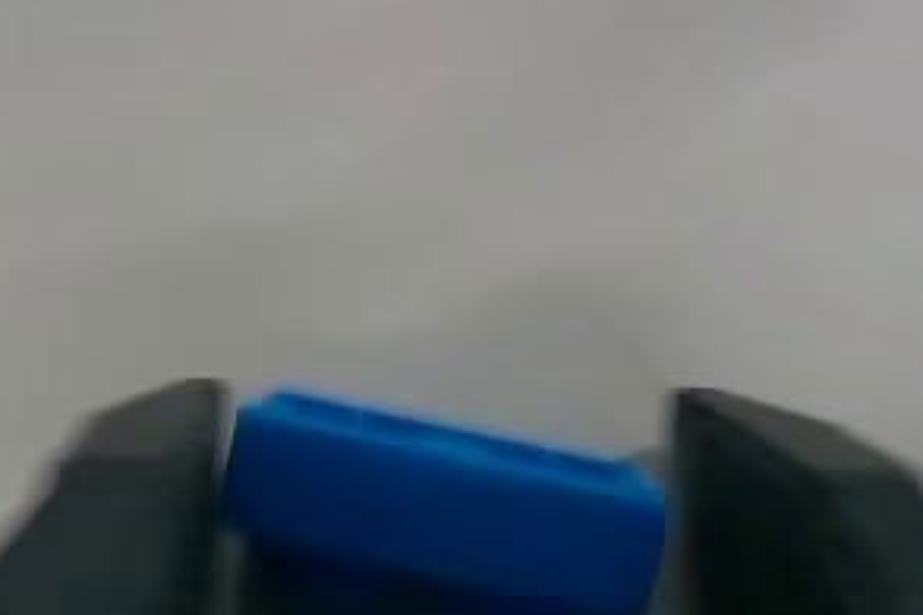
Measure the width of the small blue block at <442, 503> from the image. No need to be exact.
It measures about 1 cm.

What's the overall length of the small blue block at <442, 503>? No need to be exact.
I'd say 3 cm.

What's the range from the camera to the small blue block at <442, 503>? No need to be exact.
9 cm or so.

